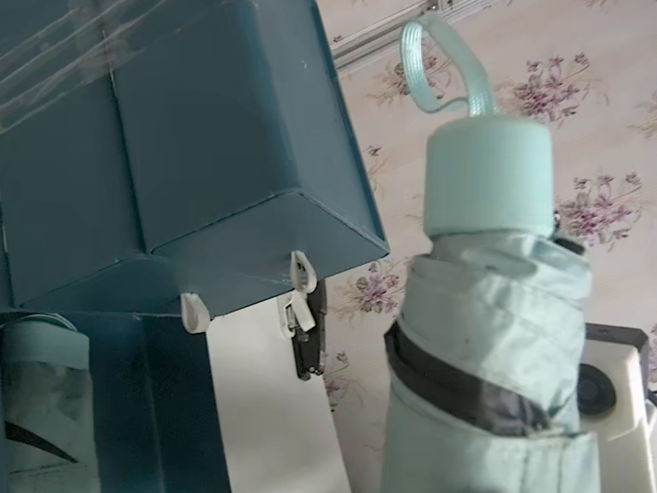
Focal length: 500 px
How much distance lies between the bottom drawer seen at (173, 426) and point (31, 47), point to point, in m? 0.271 m
How far back from the lens is the bottom drawer seen at (173, 426), in m? 0.396 m
From the viewpoint of this shot, is point (31, 47) under 0.6 m away? yes
